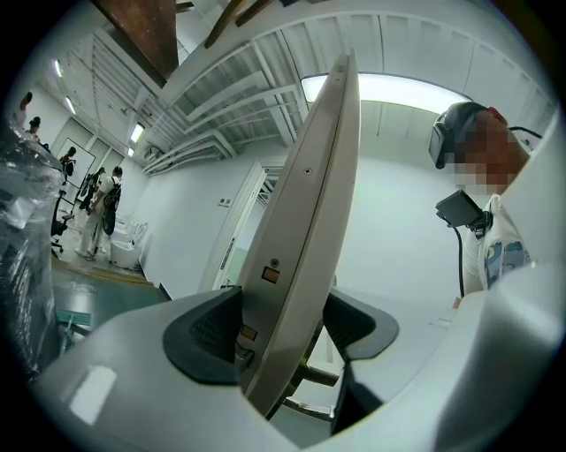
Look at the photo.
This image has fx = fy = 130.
**Range to the surface at (x=220, y=160), in cm? Number only.**
203

**Range to the surface at (x=279, y=148), in cm? Number only.**
165

**Range to the surface at (x=239, y=154), in cm? Number only.**
191

**Range to the surface at (x=397, y=293), in cm? Number only.**
66

**Range to the surface at (x=168, y=156), in cm? Number only.**
255

**Range to the surface at (x=212, y=222), in cm? Number only.**
161

**From the camera, how far is the surface at (x=195, y=143), in cm? Number only.**
197

